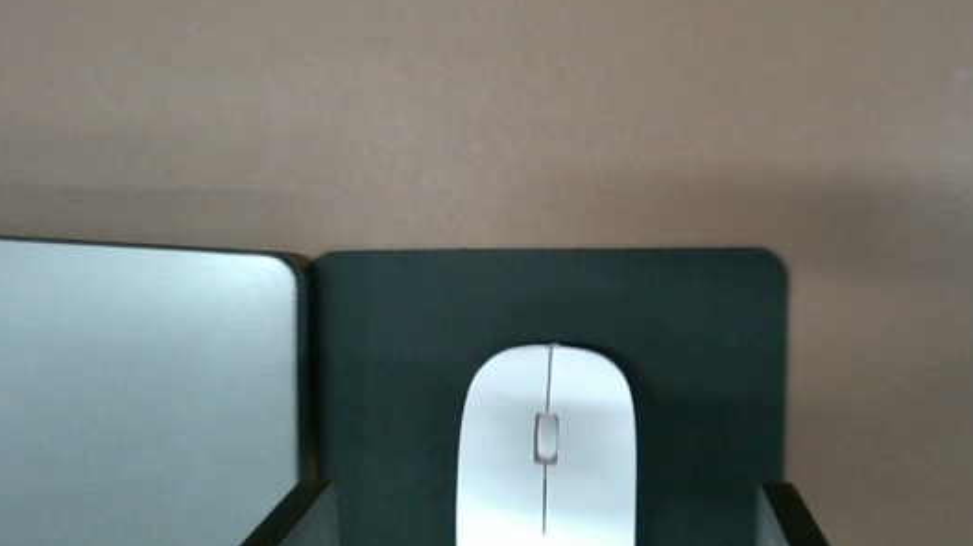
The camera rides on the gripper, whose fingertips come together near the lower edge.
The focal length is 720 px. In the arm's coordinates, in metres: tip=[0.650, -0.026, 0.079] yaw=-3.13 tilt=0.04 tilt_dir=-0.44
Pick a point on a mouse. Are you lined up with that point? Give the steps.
Mouse: at (545, 504)
Where the gripper would land: (568, 426)
Gap right in the image ≈ -0.009 m
Gap up in the image ≈ -0.027 m
Image right, in the arm's axes = (cos(yaw), sin(yaw)) = (cos(-3.13), sin(-3.13)) = (-1.000, -0.012)
Image up, in the arm's axes = (-sin(yaw), cos(yaw)) = (0.012, -1.000)
Move = gap right * image right + gap up * image up = -0.009 * (-1.000, -0.012) + (-0.027) * (0.012, -1.000) = (0.009, 0.027) m
Goal = tip + move = (0.650, -0.026) + (0.009, 0.027) = (0.659, 0.001) m
Distance to move = sqrt(0.009^2 + 0.027^2) = 0.028 m
Lined up (within 0.02 m)? 0.028 >= 0.02, so no
